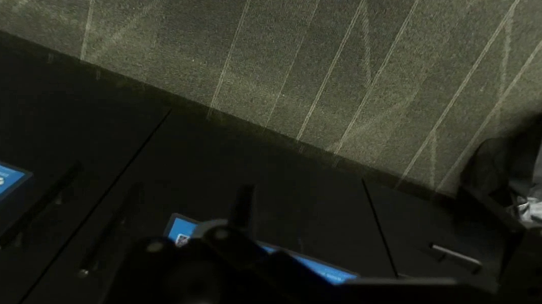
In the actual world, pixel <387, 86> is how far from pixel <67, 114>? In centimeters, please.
66.5 centimeters.

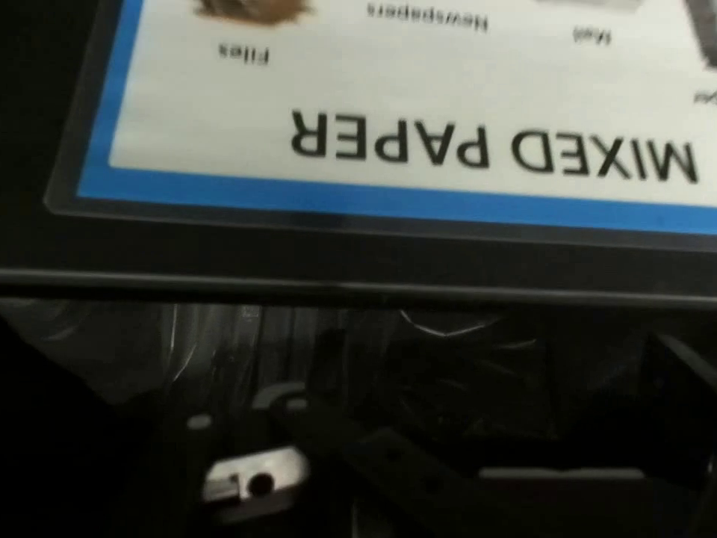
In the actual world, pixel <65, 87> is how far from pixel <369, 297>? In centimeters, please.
11.7 centimeters.

